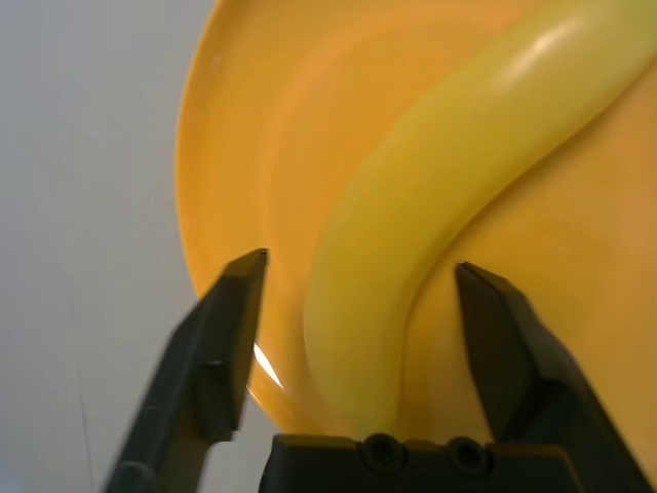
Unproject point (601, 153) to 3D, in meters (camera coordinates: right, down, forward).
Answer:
(0.070, -0.024, 0.103)

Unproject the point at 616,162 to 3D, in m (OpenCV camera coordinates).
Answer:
(0.073, -0.022, 0.101)

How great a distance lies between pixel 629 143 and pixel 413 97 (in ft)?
0.193

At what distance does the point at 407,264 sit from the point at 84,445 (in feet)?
1.148

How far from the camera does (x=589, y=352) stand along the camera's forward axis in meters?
0.111

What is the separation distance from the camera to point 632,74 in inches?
3.72

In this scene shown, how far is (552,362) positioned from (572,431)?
0.013m

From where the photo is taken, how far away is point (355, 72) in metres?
0.134

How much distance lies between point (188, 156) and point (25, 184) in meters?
0.196

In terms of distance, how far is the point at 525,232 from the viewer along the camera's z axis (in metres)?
0.114

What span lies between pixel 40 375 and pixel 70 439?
6.1 centimetres

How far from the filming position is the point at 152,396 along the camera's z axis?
75 mm

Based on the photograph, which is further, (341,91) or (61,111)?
(61,111)

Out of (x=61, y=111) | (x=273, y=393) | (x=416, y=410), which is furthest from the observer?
(x=61, y=111)

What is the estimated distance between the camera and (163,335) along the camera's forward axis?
0.226 meters

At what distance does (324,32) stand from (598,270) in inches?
4.38

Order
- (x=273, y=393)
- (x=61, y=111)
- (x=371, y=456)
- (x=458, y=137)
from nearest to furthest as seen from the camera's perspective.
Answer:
1. (x=371, y=456)
2. (x=458, y=137)
3. (x=273, y=393)
4. (x=61, y=111)

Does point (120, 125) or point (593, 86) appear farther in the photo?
point (120, 125)

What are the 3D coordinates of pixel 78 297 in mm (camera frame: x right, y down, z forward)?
(-170, 34, 275)

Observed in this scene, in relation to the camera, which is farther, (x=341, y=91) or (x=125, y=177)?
(x=125, y=177)

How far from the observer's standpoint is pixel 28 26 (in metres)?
0.237

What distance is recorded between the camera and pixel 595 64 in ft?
0.306

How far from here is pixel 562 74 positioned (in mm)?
94
